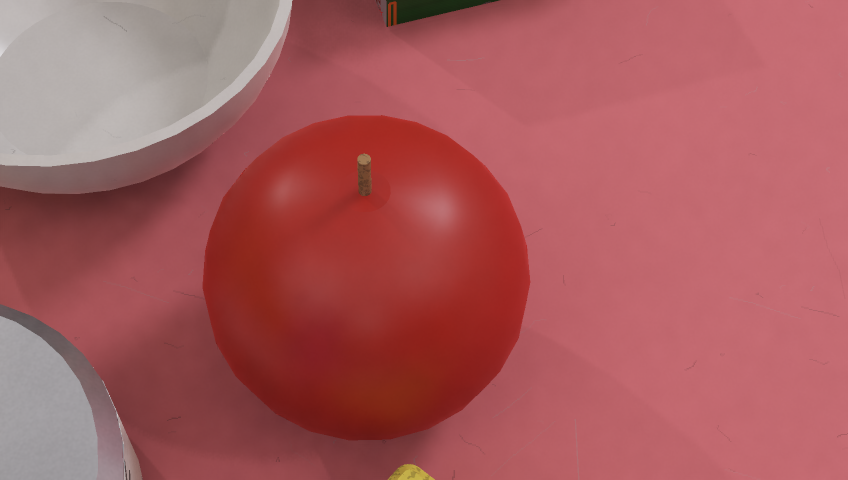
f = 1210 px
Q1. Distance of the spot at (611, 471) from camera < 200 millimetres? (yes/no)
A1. No.

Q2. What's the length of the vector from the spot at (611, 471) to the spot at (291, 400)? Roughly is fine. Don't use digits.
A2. Seventy-eight millimetres.

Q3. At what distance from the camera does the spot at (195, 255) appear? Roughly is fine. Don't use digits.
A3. Two hundred ninety-seven millimetres.

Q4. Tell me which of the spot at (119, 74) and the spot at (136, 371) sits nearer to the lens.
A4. The spot at (136, 371).

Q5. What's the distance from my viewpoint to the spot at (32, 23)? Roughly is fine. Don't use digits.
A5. Three hundred thirty-one millimetres.

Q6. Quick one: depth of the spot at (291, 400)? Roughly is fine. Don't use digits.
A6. Two hundred thirty-seven millimetres.

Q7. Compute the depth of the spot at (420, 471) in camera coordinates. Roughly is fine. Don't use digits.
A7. Two hundred forty-one millimetres.

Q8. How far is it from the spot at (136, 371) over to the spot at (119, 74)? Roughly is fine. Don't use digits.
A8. Eighty-seven millimetres.

